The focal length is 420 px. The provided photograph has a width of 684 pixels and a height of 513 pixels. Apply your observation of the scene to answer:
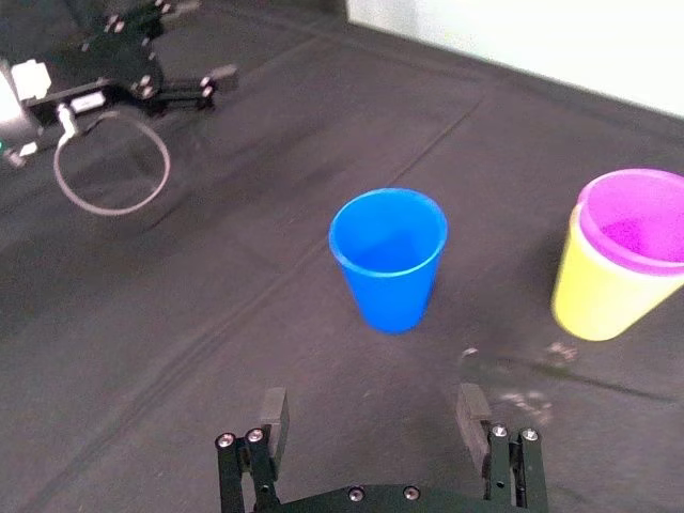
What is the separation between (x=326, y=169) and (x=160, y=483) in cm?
28.3

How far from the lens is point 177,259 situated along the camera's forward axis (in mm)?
355

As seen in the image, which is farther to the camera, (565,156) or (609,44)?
(609,44)

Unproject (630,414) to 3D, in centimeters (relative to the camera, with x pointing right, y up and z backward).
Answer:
(16.2, -8.6, -23.9)

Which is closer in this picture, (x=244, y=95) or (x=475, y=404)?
(x=475, y=404)

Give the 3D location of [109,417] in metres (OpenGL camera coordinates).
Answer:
(-0.158, -0.103, -0.278)

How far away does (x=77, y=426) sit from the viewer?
0.908 feet

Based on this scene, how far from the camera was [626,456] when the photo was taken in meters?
0.226

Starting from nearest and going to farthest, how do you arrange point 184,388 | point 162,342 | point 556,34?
point 184,388 → point 162,342 → point 556,34

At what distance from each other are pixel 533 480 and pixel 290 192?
307mm

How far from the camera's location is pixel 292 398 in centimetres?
27.0

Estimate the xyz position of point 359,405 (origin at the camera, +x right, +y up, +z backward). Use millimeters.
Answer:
(8, -88, -261)

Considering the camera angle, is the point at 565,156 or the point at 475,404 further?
the point at 565,156

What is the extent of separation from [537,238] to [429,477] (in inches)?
7.55

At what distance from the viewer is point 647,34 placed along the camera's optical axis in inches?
22.62

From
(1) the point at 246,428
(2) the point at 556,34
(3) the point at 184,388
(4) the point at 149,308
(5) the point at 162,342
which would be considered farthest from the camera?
(2) the point at 556,34

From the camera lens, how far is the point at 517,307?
0.288 m

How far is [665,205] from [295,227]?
25.4 centimetres

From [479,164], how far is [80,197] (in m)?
0.389

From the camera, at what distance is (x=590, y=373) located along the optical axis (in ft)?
0.837

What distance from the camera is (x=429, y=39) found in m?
0.835

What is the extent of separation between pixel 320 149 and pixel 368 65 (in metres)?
0.159

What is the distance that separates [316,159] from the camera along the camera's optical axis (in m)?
0.411
